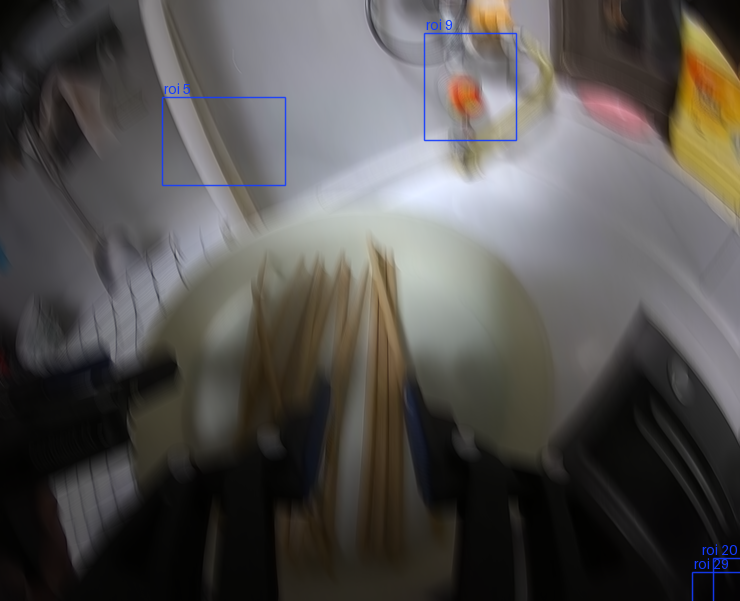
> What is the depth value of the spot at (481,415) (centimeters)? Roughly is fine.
18
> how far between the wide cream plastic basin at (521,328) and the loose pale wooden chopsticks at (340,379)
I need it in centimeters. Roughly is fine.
13
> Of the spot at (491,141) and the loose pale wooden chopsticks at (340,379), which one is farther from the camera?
spot at (491,141)
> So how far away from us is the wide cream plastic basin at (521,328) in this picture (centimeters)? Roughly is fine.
17
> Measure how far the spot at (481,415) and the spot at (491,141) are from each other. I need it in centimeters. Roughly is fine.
32
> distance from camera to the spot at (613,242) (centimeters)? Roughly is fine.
26
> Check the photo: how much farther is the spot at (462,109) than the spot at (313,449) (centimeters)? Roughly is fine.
19
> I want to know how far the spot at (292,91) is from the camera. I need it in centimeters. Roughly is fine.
23
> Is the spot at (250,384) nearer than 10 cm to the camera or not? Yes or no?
no
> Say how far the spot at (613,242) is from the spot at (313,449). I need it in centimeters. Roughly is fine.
37
